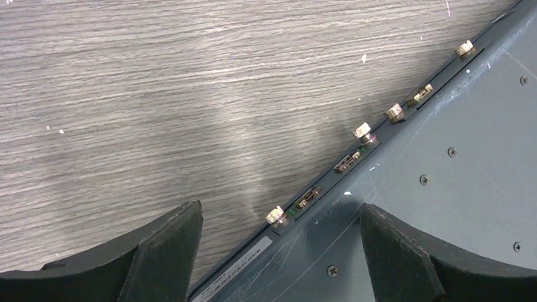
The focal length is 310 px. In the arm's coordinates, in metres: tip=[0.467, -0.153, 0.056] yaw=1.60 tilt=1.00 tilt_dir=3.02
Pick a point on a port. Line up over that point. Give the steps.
Port: at (311, 194)
Going straight down, the gripper lands at: (275, 209)
Gap right in the image ≈ 0.019 m
Gap up in the image ≈ 0.008 m
Image right, in the arm's axes = (cos(yaw), sin(yaw)) = (cos(1.60), sin(1.60)) = (-0.029, 1.000)
Image up, in the arm's axes = (-sin(yaw), cos(yaw)) = (-1.000, -0.029)
Move = gap right · image right + gap up · image up = 0.019 · (-0.029, 1.000) + 0.008 · (-1.000, -0.029) = (-0.009, 0.019) m
New position = tip + move = (0.467, -0.153) + (-0.009, 0.019) = (0.458, -0.134) m
Distance to move = √((-0.009)² + 0.019²) = 0.021 m
Lined up already (within 0.02 m)? 0.021 ≥ 0.02, so no
